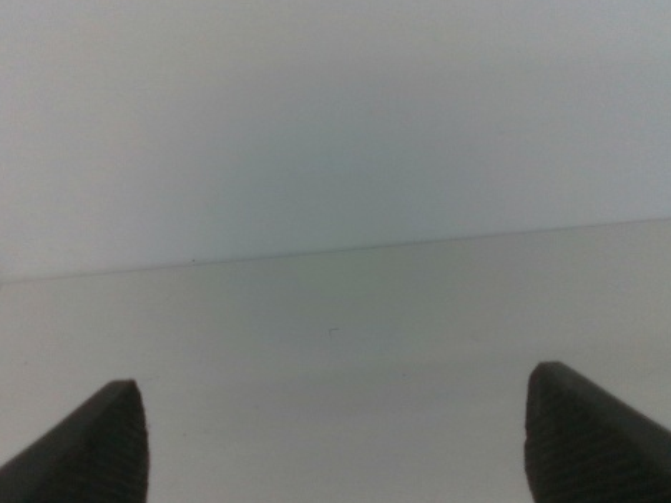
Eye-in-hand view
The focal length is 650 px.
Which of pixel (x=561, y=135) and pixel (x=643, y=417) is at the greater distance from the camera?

pixel (x=561, y=135)

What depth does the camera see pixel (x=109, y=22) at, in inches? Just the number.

20.7

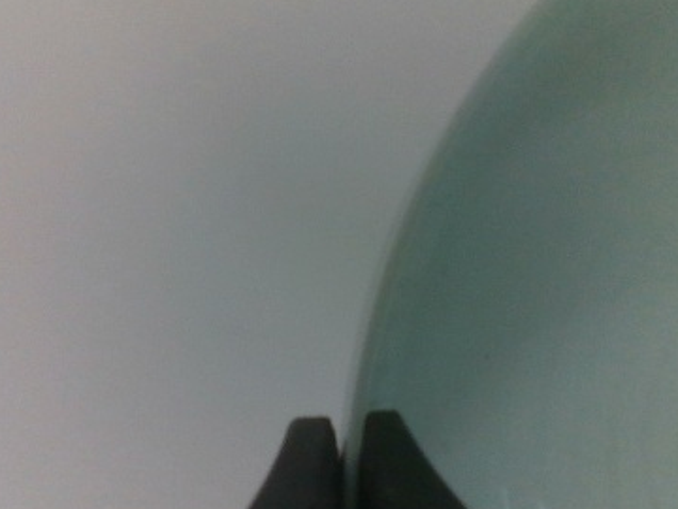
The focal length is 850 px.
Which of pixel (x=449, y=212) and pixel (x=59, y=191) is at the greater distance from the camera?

pixel (x=59, y=191)

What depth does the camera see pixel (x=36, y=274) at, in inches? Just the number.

8.6

